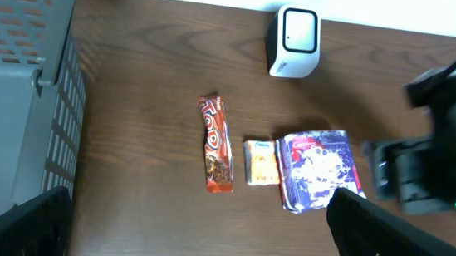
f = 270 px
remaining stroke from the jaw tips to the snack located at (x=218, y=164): 297 mm
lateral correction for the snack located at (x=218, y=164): right
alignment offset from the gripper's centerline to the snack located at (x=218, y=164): right: 37 mm, down: 216 mm
